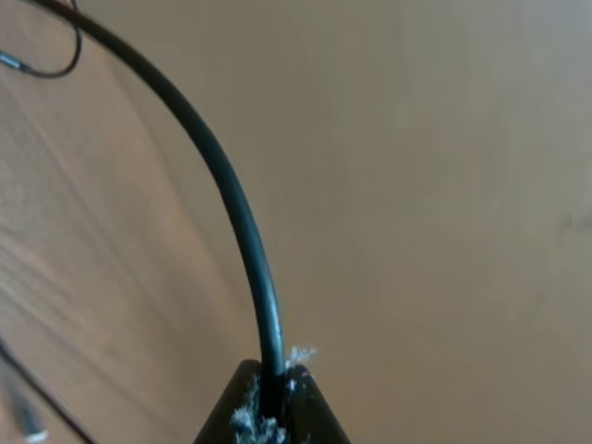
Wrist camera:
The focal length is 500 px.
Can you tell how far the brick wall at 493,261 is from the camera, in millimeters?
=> I can't spot any brick wall.
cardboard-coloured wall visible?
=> Yes
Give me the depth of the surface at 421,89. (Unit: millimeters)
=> 569 millimetres
